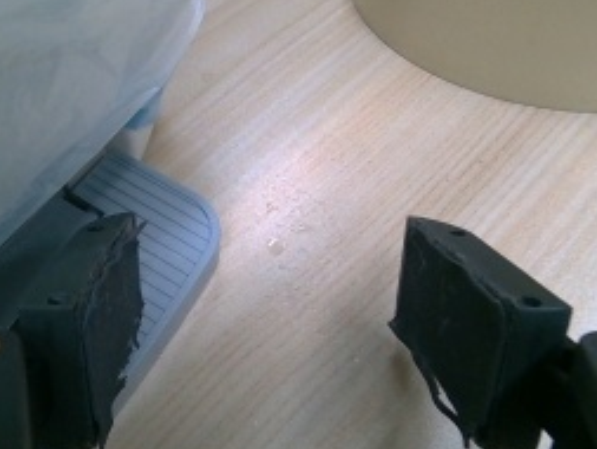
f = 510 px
Q1. Along the viewing direction, how far away is pixel (333, 133)?
A1. 6.1 inches

Q2. Along the viewing direction, how far away is pixel (482, 355)?
A2. 3.0 inches

Q3. Along the viewing direction, how far away is pixel (515, 1)?
A3. 5.5 inches

Q4. Along the viewing direction, how far away is pixel (336, 202)?
A4. 5.5 inches

Q5. Along the viewing direction, how far away is pixel (180, 83)?
A5. 6.6 inches

Q6. Along the viewing direction, how far away is pixel (404, 171)?
A6. 5.8 inches

Q7. Find the real distance, not the image one, between pixel (482, 355) and pixel (515, 1).
A7. 4.1 inches

